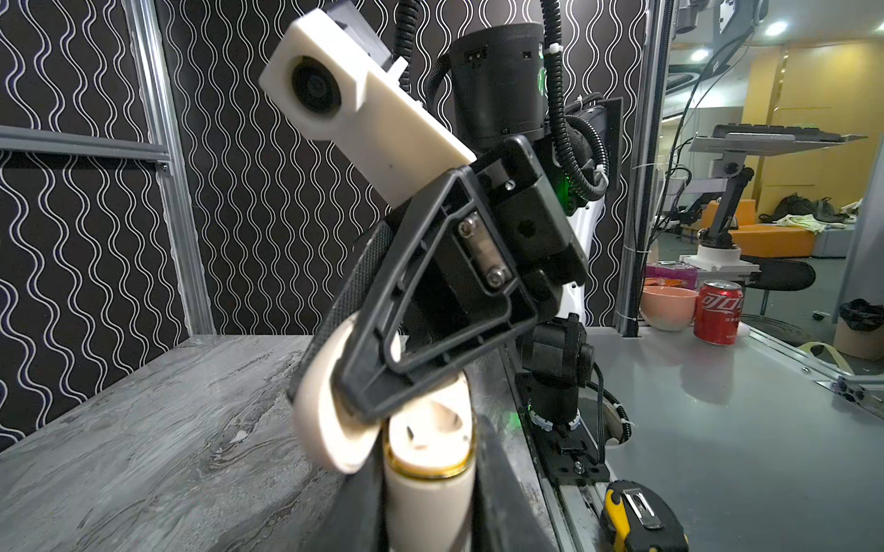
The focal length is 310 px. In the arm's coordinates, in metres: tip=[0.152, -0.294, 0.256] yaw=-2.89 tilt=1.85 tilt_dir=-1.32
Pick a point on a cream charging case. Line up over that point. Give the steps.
Cream charging case: pixel (431, 430)
Going straight down, the gripper lands at: (432, 436)
Error right in the image ~ 0.000 m
Error up in the image ~ -0.020 m
Image right, in the arm's axes = (cos(yaw), sin(yaw)) = (cos(-2.89), sin(-2.89)) = (-0.969, -0.249)
Image up, in the arm's axes = (-sin(yaw), cos(yaw)) = (0.249, -0.969)
Move = error right * image right + error up * image up = 0.000 * (-0.969, -0.249) + (-0.020) * (0.249, -0.969) = (-0.005, 0.019) m
Target = tip + move = (0.152, -0.294) + (-0.005, 0.019) = (0.147, -0.275) m
Distance to move = sqrt((-0.005)**2 + 0.019**2) = 0.01965 m
Already lined up (within 0.02 m)? 0.01965 < 0.02, so yes
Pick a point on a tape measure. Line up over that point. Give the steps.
Tape measure: pixel (641, 521)
Going straight down, the gripper lands at: (432, 436)
Error right in the image ~ 0.179 m
Error up in the image ~ 0.144 m (measured in the arm's xy plane; from this camera angle, the point appears below the landing spot)
Image right, in the arm's axes = (cos(yaw), sin(yaw)) = (cos(-2.89), sin(-2.89)) = (-0.969, -0.249)
Image up, in the arm's axes = (-sin(yaw), cos(yaw)) = (0.249, -0.969)
Move = error right * image right + error up * image up = 0.179 * (-0.969, -0.249) + 0.144 * (0.249, -0.969) = (-0.138, -0.184) m
Target = tip + move = (0.152, -0.294) + (-0.138, -0.184) = (0.014, -0.478) m
Distance to move = sqrt((-0.138)**2 + (-0.184)**2) = 0.230 m
Already lined up (within 0.02 m)? 0.230 >= 0.02, so no
